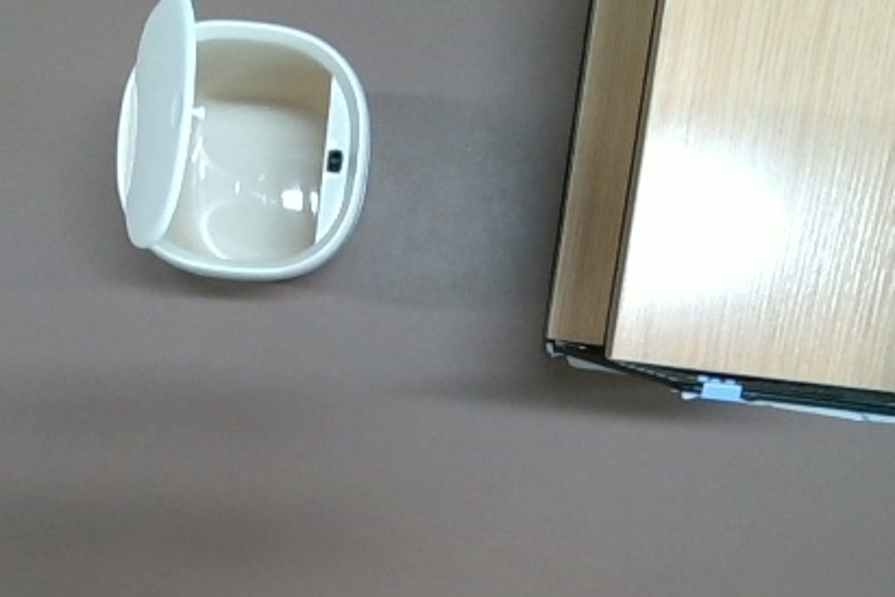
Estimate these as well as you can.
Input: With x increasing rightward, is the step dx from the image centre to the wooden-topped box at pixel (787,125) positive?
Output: yes
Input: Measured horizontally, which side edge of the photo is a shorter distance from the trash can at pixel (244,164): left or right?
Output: left
